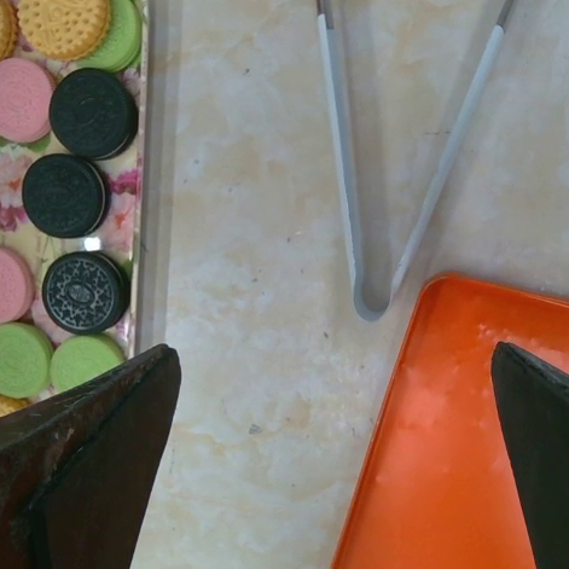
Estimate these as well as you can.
Seen from the wrist camera, is moving the cookies at [64, 196] toward the orange lid at [440, 472] a move to the right or to the left? -> right
Please state whether the cookies at [64, 196] is down or up from the orange lid at [440, 472] in the image frame. -> up
